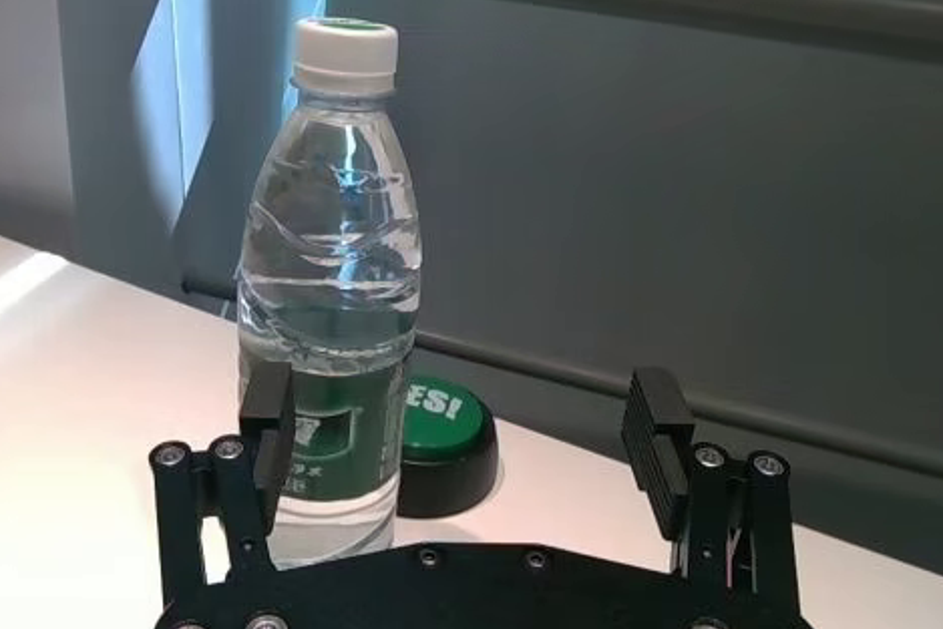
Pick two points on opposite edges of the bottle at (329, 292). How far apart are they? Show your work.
True span ≈ 5.6 cm
Edge pixels: (237, 288), (418, 297)
Span in the image = √((418 − 237)² + (297 − 288)²) = 181 px
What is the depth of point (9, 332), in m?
0.479
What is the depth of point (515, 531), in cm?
37.0
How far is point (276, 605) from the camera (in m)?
0.104
